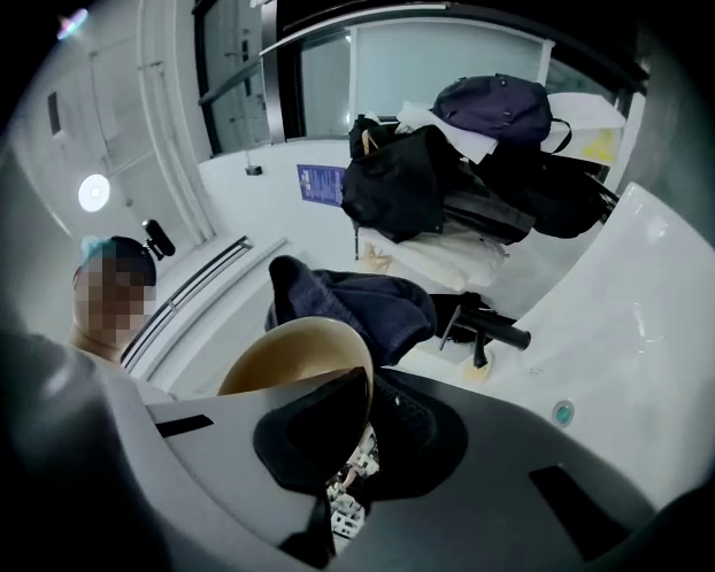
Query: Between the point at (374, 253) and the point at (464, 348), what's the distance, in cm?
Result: 97.7 cm
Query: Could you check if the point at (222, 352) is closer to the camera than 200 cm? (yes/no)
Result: yes
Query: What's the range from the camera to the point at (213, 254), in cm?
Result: 221.1 cm
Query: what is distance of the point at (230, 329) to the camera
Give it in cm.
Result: 122.8 cm
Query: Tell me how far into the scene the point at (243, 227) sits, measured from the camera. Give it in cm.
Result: 216.4 cm
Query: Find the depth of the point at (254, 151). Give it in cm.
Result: 118.9 cm
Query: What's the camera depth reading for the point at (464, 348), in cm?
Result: 111.8 cm
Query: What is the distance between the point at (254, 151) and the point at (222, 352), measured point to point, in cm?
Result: 174.0 cm
